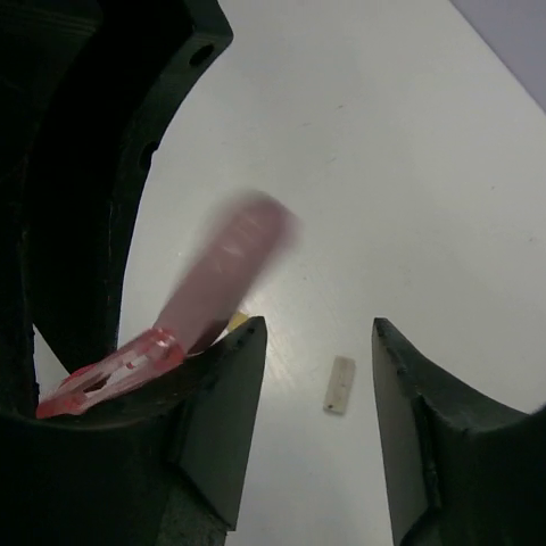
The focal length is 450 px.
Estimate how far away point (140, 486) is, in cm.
5.7
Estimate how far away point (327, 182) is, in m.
0.545
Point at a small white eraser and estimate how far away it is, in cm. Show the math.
Location: (342, 370)
Edges: (333, 411), (346, 359)
Size in pixels = √((346 - 333)² + (411 - 359)²) = 54 px
Physical size ≈ 5.4 cm
Distance from the camera = focal length × physical size / size in pixels = 450 × 5.4 / 54 = 45.0 cm
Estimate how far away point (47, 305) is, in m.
0.135
